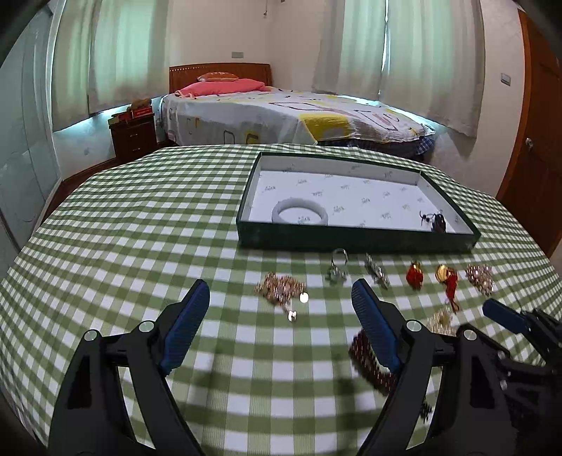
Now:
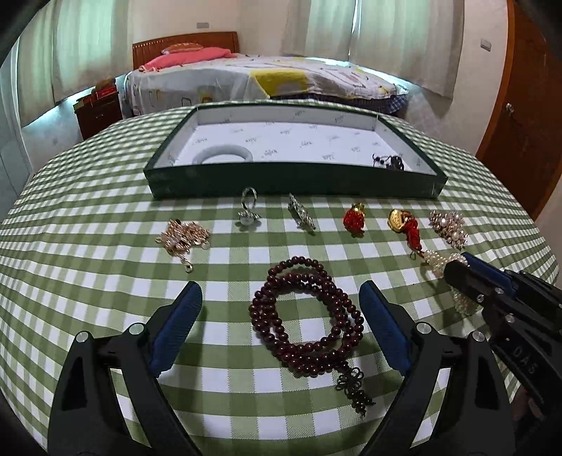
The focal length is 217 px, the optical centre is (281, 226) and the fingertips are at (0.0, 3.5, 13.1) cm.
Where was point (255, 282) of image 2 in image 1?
[349, 328]
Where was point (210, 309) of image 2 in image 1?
[316, 351]
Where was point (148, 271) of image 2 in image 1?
[251, 319]
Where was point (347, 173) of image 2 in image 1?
[408, 236]
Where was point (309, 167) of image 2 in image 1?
[381, 232]
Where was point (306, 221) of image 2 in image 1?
[381, 278]
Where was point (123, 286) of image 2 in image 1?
[226, 332]
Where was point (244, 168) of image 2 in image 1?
[332, 231]
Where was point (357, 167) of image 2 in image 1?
[415, 232]
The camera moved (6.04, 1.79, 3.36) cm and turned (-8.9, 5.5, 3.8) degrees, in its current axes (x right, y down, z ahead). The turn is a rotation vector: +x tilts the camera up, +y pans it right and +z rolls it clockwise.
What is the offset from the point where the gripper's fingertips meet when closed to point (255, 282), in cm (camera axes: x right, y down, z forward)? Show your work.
Same point in image 1: (349, 328)
Lens distortion: too large to triangulate
Depth by eye ≈ 13.7 cm
Right of the camera = (x − centre x) × depth / focal length = (255 − 281) × 13.7 / 217 = -1.6 cm
Down from the camera = (y − centre y) × depth / focal length = (282 − 226) × 13.7 / 217 = 3.5 cm
From the fingertips = (right, down, depth) − fingertips = (-1.6, 3.5, 13.7) − (0.0, 3.5, 13.1) = (-1.6, 0.0, 0.6) cm
If I closed now, would that point be between the fingertips? maybe
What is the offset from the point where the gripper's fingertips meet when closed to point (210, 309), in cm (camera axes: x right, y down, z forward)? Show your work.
Same point in image 1: (316, 351)
Lens distortion: too large to triangulate
Depth by eye ≈ 12.0 cm
Right of the camera ≈ -4.3 cm
Down from the camera ≈ 5.0 cm
From the fingertips = (right, down, depth) − fingertips = (-4.3, 5.0, 12.0) − (0.0, 3.5, 13.1) = (-4.3, 1.5, -1.1) cm
If I closed now, would that point be between the fingertips? maybe
